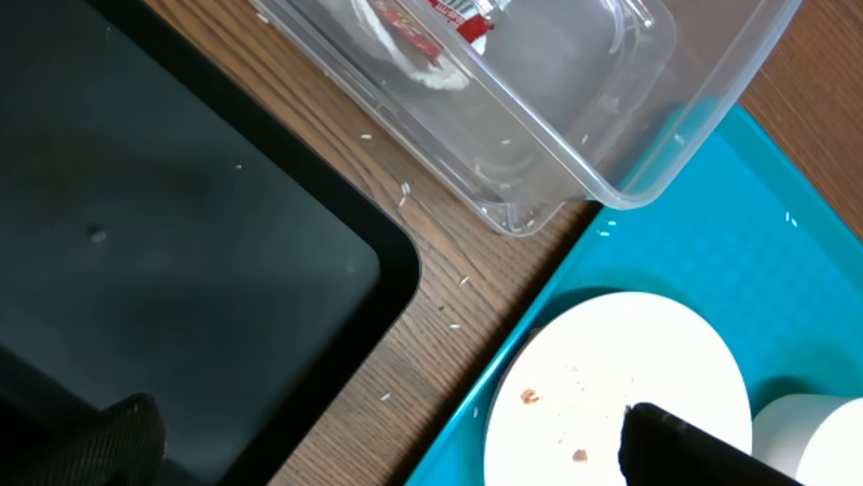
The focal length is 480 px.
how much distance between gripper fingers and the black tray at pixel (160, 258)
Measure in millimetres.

Something like 187 mm.

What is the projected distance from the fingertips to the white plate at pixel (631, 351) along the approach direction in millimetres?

The white plate: 171 mm.

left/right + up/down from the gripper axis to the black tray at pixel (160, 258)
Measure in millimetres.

In the tool frame, pointing the fingers straight at the black tray at pixel (160, 258) calls for a shift of 116 mm to the left and 36 mm down.

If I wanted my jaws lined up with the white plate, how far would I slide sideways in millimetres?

Estimate: 149 mm to the right.

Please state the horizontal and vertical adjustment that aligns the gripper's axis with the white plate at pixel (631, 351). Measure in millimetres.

Move 149 mm to the right and 116 mm down.

